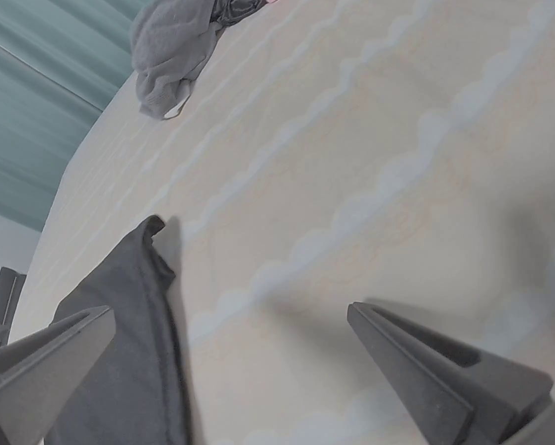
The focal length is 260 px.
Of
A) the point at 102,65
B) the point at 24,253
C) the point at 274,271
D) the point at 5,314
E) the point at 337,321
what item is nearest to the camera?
the point at 337,321

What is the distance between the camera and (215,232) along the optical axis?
178mm

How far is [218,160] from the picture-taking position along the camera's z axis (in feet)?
0.685

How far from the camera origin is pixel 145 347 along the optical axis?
15.8 cm

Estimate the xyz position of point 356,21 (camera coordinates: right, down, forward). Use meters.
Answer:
(0.070, -0.153, 0.167)

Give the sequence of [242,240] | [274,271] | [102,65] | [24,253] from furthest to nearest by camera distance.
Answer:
1. [24,253]
2. [102,65]
3. [242,240]
4. [274,271]

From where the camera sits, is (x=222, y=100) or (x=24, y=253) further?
(x=24, y=253)

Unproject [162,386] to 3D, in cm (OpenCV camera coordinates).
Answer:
(-6.5, 10.4, 13.7)

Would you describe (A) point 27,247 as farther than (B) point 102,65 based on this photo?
Yes

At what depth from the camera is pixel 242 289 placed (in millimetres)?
147

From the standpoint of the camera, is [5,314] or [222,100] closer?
[222,100]

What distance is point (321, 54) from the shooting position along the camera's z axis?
0.178 metres

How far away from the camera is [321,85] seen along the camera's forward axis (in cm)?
16.7

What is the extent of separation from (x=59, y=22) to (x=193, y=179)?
1562mm

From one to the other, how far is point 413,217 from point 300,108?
0.109m

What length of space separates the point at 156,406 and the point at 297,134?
196 mm

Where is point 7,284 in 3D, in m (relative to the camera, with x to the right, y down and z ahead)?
(-2.269, 0.657, 1.472)

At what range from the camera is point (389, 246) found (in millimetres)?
109

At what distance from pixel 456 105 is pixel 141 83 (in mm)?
365

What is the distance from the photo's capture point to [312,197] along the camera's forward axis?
5.58 inches

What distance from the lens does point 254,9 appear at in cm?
29.8

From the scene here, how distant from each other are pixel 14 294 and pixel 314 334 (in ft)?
8.890

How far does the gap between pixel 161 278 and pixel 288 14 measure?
299 mm
